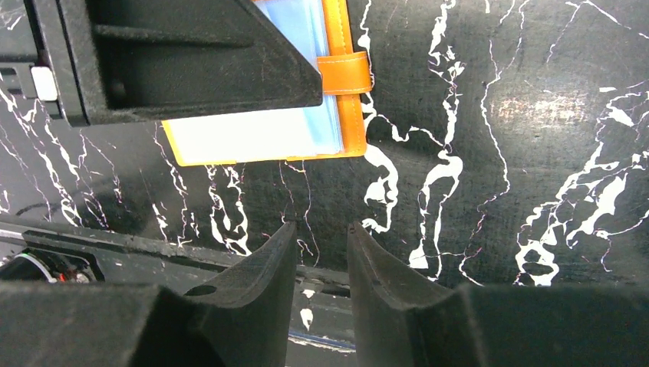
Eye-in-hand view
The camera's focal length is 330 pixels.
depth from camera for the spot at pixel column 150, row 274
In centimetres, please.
38.0
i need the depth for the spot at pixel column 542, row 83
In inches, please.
6.7
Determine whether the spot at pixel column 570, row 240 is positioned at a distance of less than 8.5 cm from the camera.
No.
